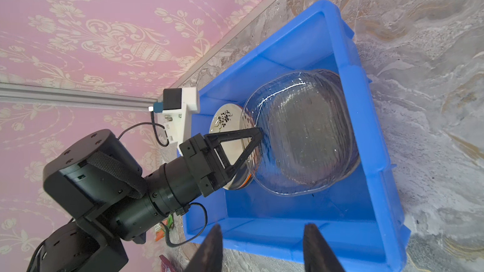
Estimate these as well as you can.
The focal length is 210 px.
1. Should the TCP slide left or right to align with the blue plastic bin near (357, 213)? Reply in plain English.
To center on the blue plastic bin near (357, 213), the arm must translate right.
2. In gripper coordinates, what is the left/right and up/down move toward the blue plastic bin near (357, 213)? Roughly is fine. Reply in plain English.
The sideways and vertical offset from the gripper's axis to the blue plastic bin near (357, 213) is 13 centimetres right and 14 centimetres down.
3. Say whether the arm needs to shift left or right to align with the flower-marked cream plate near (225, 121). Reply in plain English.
The lateral correction needed for the flower-marked cream plate near (225, 121) is to the left.
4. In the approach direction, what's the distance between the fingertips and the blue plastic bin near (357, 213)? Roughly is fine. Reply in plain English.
Along where the gripper points, the separation between its tips and the blue plastic bin near (357, 213) is 13 centimetres.
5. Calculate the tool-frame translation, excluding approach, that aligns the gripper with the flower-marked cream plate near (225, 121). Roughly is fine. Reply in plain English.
The alignment correction needed for the flower-marked cream plate near (225, 121) in the end effector's frame is 7 centimetres left and 12 centimetres down.
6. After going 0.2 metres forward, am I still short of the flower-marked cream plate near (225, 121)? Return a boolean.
True
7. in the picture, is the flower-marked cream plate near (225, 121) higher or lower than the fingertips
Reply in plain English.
In the picture, the flower-marked cream plate near (225, 121) appears higher than the fingertips.
